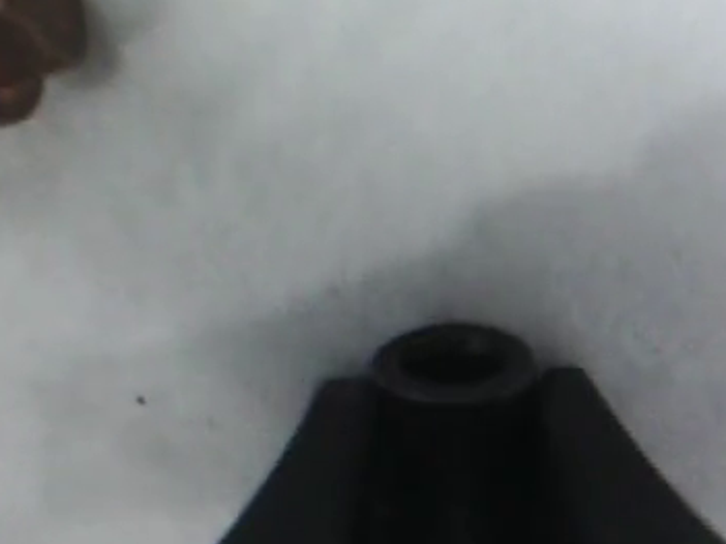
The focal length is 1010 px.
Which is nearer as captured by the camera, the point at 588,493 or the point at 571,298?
the point at 588,493

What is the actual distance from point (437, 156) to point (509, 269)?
0.61 inches

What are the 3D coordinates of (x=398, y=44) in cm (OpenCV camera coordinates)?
(0.4, -2.3, 10.2)

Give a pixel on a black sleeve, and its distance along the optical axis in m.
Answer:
[451, 497], 0.104 m

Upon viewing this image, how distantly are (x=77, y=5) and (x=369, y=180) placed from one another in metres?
0.034

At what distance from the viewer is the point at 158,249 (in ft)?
0.366

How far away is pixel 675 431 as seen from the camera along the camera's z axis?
4.64 inches

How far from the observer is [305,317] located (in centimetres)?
11.4

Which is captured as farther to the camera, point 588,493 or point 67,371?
point 67,371

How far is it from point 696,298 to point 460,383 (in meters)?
0.028

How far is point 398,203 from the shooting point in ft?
0.356

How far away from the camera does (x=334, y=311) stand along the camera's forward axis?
0.374 ft

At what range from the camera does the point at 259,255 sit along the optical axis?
0.366 feet

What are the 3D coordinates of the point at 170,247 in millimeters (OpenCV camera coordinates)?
(-21, -3, 111)

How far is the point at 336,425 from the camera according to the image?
0.105 meters

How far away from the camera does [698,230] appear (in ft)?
0.355
